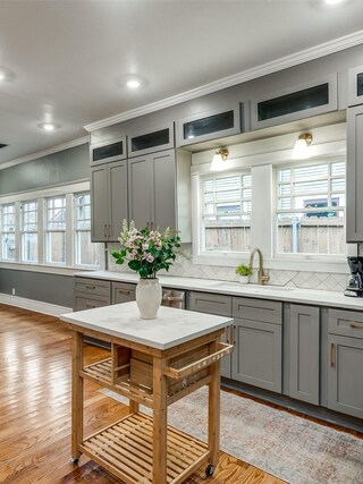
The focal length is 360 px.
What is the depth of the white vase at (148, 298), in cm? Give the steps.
Endpoints: (148, 278), (148, 319)
Real size ≈ 24.5 cm
Size in the image = 319 - 278 = 41 px
Distance = focal length × real size / size in the image = 360 × 24.5 / 41 = 215.1 cm
